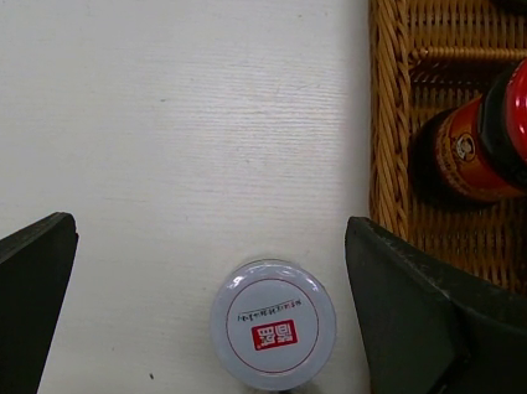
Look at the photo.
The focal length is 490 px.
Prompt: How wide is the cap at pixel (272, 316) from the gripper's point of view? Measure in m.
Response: 0.059

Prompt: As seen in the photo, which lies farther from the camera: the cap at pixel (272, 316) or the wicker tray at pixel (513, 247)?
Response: wicker tray

